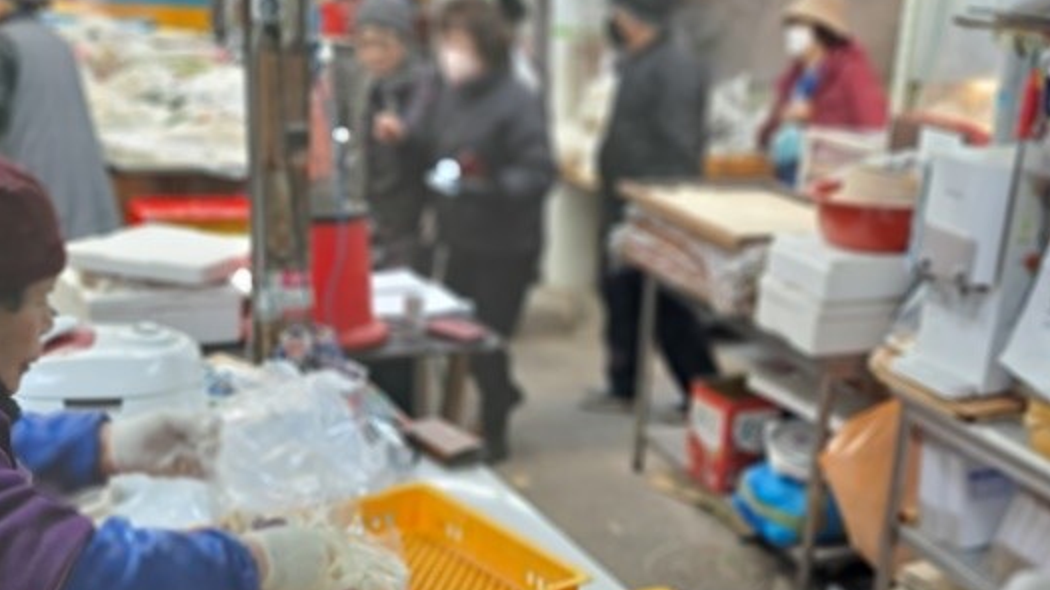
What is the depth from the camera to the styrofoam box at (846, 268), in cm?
384.6
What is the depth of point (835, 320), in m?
3.822
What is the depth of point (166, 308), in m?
3.548
